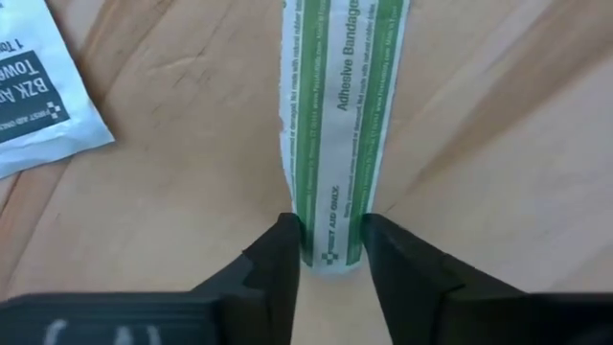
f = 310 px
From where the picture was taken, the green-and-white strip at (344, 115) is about 9 centimeters away.
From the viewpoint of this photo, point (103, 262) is 10 centimeters away.
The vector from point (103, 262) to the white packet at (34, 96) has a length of 5 centimeters.
